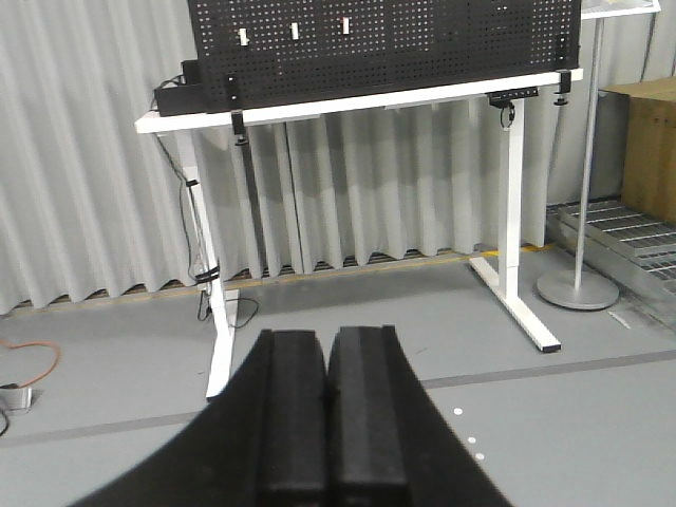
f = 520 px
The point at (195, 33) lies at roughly 1.25 metres from the camera.
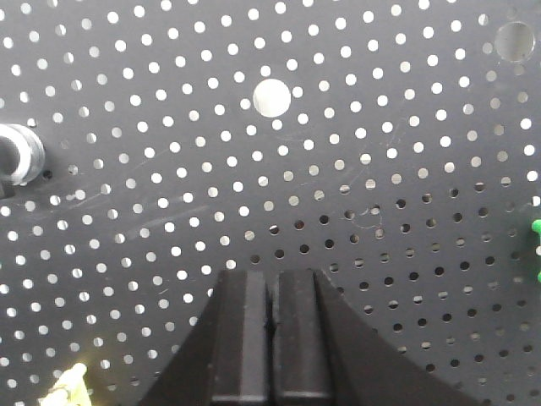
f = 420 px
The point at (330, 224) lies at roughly 0.26 metres from the camera.
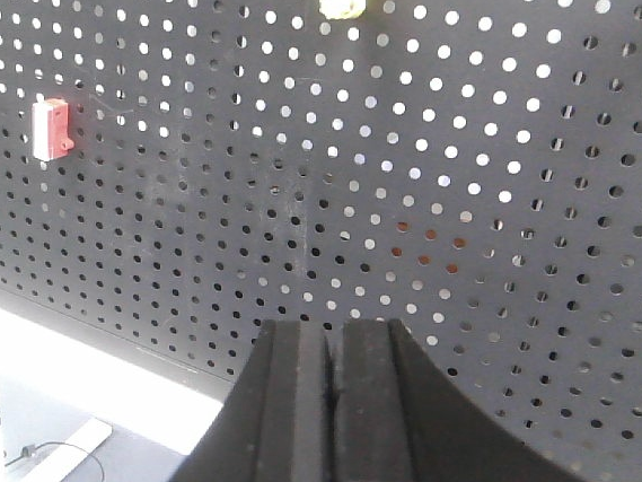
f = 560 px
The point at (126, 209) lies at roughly 0.38 metres from the camera.
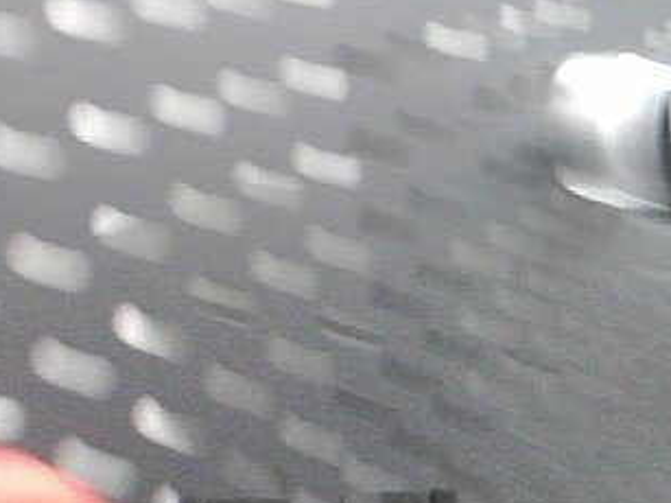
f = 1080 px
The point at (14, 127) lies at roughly 0.15 metres from the camera.
